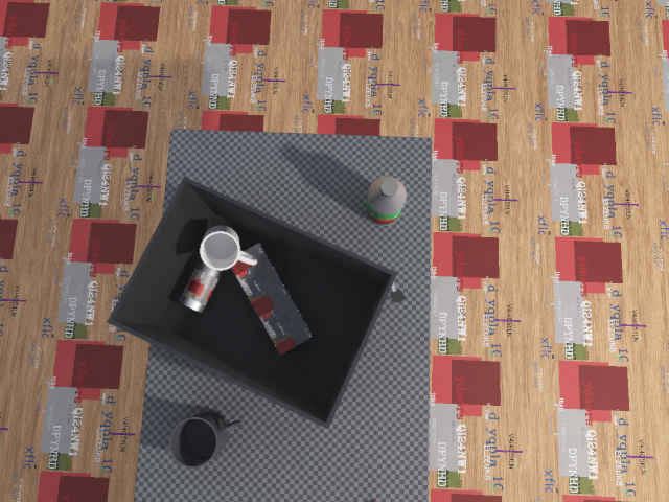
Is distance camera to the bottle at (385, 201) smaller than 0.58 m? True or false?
False.
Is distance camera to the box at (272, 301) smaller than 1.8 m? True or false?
True.
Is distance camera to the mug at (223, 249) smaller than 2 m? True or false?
True.
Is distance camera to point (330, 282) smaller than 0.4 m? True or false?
False.
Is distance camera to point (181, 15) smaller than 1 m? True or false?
False.
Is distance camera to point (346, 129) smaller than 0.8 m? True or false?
False.
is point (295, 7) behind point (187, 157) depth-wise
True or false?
True.
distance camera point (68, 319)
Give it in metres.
Around 1.7 m.
